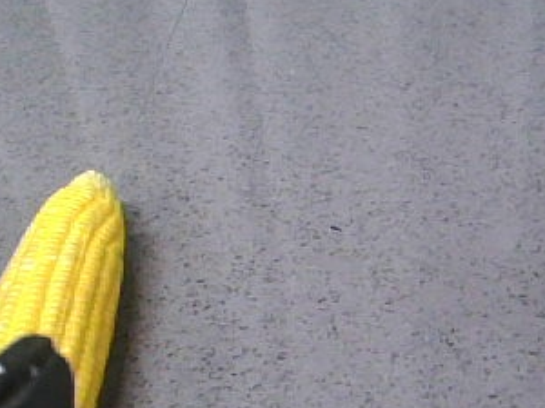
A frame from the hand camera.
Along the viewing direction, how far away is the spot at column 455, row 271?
It's roughly 41.0 centimetres from the lens.
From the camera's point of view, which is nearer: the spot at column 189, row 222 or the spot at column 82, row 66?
That's the spot at column 189, row 222.
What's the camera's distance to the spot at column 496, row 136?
Maybe 49.7 centimetres.
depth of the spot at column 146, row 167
Somewhere near 50.7 centimetres.
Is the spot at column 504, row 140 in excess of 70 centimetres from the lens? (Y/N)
N
